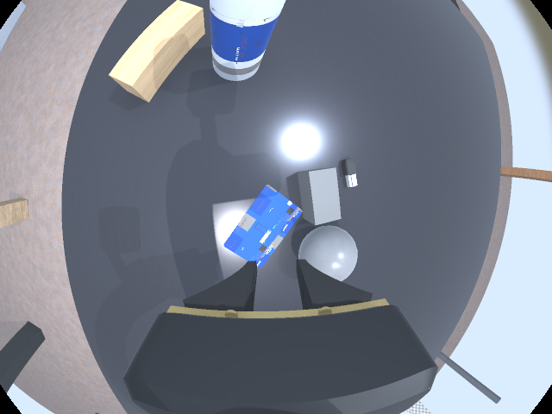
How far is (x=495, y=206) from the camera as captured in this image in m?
0.429

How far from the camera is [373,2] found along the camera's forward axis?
0.214m

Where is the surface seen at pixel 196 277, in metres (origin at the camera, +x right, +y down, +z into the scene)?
(-0.095, 0.084, 0.221)

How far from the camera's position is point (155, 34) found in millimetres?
123

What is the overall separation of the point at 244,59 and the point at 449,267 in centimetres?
58.6

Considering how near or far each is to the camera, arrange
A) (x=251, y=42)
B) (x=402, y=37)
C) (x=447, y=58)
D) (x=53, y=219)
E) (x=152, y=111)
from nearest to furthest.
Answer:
(x=251, y=42), (x=152, y=111), (x=402, y=37), (x=447, y=58), (x=53, y=219)

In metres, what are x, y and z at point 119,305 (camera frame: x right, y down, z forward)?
(-0.216, 0.136, 0.200)

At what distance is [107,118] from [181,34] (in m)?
0.127

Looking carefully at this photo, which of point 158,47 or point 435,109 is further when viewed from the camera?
point 435,109

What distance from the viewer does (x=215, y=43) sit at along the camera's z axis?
5.21 inches

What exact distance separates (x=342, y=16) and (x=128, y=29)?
0.315m

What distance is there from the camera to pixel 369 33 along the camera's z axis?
0.223 m

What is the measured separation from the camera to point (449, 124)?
0.294 m

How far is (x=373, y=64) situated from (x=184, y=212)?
0.335 meters

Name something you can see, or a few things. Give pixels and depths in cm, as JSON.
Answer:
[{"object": "plug", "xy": [349, 172], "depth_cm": 23.3}, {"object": "card", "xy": [263, 226], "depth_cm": 23.0}, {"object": "block", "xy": [319, 195], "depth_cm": 20.5}, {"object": "ball", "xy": [329, 251], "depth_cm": 18.9}, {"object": "bottle", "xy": [241, 34], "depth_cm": 11.3}]

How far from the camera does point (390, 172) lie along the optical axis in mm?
265

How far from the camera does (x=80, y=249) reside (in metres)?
0.176

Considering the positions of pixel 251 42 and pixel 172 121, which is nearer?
pixel 251 42
